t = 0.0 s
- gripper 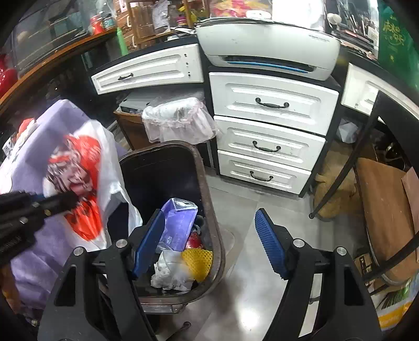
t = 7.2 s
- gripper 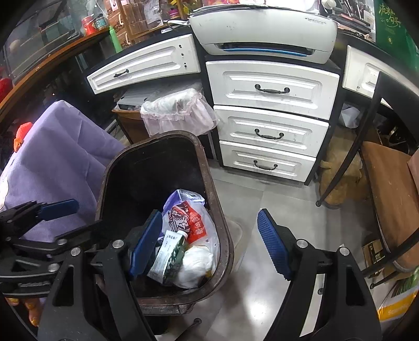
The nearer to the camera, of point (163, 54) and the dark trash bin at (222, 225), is the dark trash bin at (222, 225).
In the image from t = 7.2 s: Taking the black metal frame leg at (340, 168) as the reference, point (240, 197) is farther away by 13.3 inches.
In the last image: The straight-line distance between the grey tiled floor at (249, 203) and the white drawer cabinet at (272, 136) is 13.5 inches.
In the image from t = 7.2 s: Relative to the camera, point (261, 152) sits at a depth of 25.1 inches.
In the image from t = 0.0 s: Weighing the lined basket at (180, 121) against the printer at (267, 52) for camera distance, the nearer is the printer.
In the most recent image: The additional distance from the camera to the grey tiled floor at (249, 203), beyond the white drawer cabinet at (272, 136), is 7.8 inches.
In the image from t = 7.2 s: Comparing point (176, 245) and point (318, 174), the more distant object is point (318, 174).
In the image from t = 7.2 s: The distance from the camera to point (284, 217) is 25.8 inches.
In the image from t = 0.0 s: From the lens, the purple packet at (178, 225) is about 15.9 inches away.
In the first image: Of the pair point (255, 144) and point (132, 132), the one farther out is point (132, 132).
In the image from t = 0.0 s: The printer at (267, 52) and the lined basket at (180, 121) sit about 16.1 inches from each other.
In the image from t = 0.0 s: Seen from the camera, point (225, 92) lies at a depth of 19.5 inches.
